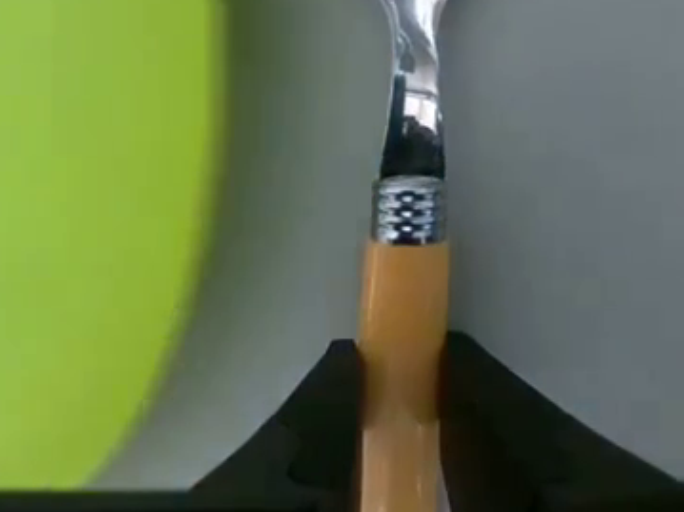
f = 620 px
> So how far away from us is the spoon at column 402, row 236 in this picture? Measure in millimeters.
around 100 millimeters
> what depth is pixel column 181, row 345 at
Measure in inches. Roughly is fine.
around 5 inches
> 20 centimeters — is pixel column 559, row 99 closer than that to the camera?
yep
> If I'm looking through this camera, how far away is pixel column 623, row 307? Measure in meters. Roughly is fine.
around 0.11 meters
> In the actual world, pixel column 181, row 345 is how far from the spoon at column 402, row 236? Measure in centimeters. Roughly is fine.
around 6 centimeters
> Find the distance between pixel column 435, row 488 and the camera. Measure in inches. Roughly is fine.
around 4 inches
